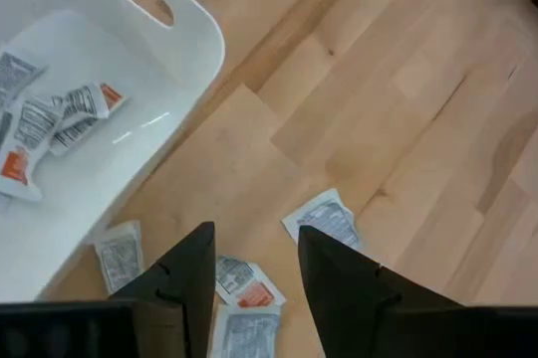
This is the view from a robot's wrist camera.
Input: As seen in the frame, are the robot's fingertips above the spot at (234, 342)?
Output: Yes
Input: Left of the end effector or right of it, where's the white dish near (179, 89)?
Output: Left
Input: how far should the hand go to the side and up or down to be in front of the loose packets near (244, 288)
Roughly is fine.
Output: 2mm left / 85mm down
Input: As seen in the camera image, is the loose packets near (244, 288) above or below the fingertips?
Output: Below
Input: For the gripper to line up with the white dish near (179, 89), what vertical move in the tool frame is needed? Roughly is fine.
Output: 40mm up
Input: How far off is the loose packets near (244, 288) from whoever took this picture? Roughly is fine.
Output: About 215mm
